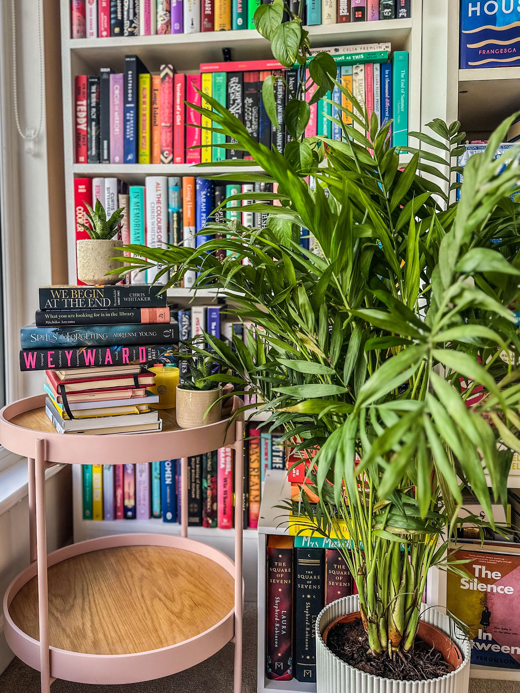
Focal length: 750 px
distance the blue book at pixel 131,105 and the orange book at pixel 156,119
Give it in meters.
around 0.06 metres
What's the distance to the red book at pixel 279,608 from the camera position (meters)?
around 1.42 metres
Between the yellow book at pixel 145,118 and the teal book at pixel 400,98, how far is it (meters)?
around 0.55 metres
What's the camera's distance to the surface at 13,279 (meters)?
around 1.66 metres
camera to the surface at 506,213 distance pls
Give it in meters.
around 1.06 metres
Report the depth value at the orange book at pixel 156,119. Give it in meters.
around 1.65 metres
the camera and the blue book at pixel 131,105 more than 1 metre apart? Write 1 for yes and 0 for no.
1
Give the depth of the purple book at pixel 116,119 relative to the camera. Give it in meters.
around 1.65 metres
